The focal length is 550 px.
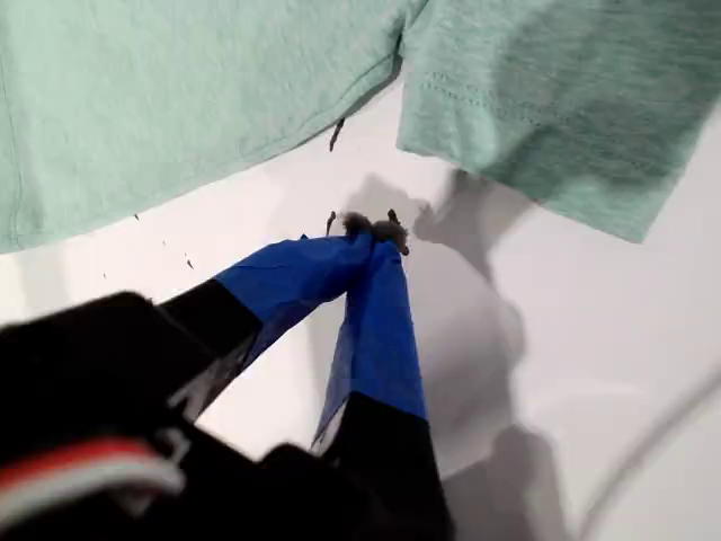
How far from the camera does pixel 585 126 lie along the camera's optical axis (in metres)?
0.143

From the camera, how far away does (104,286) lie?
0.254 meters

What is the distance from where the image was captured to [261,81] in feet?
0.633

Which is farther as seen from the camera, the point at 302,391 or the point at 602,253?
the point at 302,391

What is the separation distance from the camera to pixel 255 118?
0.197 metres

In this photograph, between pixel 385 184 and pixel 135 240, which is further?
pixel 135 240

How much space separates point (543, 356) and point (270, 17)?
0.139m

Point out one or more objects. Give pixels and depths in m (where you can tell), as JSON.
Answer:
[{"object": "tshirt", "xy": [203, 102]}, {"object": "white worktop", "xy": [632, 371], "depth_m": 0.148}]

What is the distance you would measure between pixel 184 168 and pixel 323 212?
69mm

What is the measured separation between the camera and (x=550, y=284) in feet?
0.503

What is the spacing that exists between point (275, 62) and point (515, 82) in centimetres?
8.3

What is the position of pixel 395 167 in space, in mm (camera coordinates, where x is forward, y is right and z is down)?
(170, 12, -32)

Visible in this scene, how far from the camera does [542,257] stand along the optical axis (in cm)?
15.3

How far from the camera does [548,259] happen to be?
6.00 inches

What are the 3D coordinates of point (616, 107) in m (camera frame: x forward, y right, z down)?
(0.139, 0.065, -0.041)

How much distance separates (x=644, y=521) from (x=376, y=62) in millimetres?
151

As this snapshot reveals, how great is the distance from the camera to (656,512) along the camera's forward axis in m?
0.151
